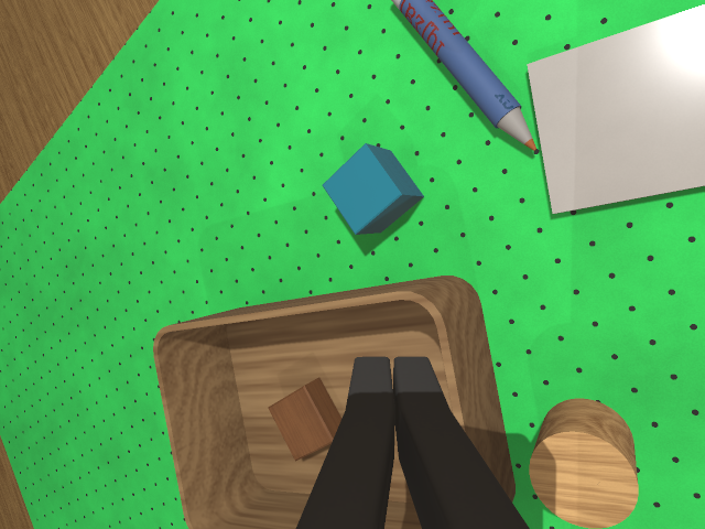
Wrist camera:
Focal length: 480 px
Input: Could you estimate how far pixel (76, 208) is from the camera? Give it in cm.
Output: about 45.4 centimetres
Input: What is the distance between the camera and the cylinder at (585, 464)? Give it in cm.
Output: about 21.6 centimetres
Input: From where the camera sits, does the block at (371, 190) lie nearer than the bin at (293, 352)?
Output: yes
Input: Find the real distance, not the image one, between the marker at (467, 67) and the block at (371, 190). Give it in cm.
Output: about 8.2 centimetres
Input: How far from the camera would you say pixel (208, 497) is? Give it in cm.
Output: about 33.2 centimetres
